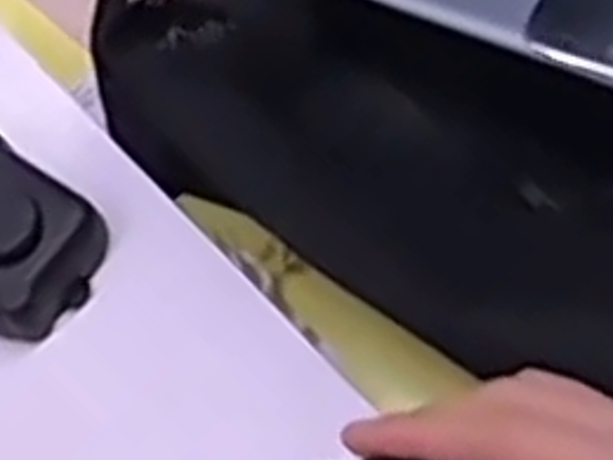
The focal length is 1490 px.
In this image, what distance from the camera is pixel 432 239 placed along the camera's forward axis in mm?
459

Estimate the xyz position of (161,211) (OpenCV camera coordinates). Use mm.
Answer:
(-46, -6, 472)

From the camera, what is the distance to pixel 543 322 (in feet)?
1.418

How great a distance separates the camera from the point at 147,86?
46.5 cm

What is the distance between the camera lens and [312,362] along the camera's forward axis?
45.1 cm

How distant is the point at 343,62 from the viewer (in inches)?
19.83

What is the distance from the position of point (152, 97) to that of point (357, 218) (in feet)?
0.244

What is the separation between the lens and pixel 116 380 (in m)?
0.463

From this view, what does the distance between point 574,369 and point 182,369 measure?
0.120 m

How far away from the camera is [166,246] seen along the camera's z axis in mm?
469

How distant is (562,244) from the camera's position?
445 mm

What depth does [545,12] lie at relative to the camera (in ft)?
1.500

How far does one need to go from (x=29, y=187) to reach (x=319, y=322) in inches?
3.98

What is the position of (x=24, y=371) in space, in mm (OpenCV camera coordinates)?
(-89, 45, 470)

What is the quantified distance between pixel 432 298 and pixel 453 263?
0.047 feet

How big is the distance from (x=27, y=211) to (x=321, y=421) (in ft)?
0.369

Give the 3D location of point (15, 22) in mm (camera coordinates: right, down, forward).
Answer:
(-101, -72, 509)

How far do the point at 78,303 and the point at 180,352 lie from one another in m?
0.037
